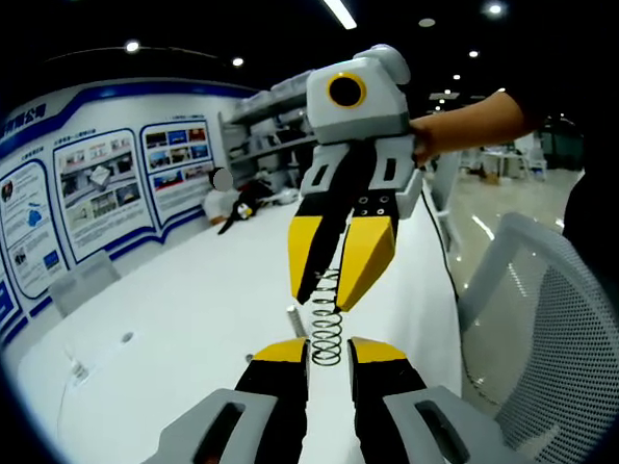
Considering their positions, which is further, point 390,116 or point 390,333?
point 390,333

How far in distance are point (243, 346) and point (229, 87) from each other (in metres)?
3.49

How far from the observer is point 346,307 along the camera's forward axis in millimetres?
94

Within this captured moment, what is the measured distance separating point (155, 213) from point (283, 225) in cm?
176.0

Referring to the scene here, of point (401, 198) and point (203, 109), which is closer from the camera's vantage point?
point (401, 198)

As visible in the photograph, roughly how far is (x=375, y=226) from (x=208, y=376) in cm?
31.1

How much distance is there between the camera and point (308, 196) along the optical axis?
0.462 feet

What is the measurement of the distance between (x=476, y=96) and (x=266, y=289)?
254.57 inches

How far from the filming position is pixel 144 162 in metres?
1.69

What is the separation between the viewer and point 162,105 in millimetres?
1772

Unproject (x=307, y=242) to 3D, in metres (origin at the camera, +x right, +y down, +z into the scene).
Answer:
(-0.001, 0.006, 0.114)

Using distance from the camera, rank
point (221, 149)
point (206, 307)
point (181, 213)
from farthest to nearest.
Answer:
1. point (221, 149)
2. point (181, 213)
3. point (206, 307)

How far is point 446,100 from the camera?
4271 millimetres

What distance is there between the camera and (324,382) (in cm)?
21.8

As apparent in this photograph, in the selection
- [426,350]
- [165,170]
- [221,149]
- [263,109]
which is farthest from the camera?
[221,149]

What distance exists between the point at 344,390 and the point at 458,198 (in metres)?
4.15

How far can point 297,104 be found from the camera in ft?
8.09

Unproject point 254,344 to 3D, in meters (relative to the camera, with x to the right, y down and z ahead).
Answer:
(-0.087, 0.173, 0.301)

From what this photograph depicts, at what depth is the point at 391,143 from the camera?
14.4 cm

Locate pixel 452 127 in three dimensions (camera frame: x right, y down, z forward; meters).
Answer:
(0.158, -0.119, 0.190)

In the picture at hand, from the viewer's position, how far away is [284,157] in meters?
3.62

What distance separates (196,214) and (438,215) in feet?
7.90

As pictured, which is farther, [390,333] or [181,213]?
[181,213]
